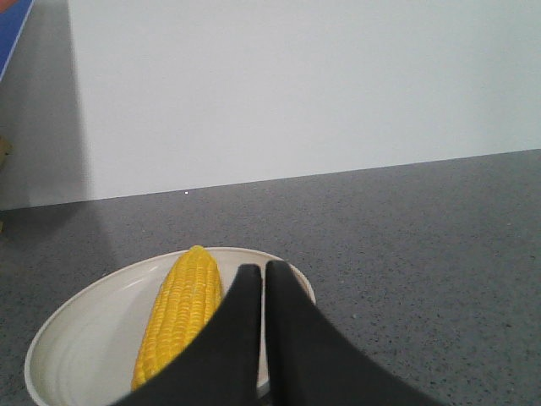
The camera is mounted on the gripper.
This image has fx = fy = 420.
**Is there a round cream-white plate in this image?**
yes

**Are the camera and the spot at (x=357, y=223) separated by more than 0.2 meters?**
yes

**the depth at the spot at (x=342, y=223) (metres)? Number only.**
0.468

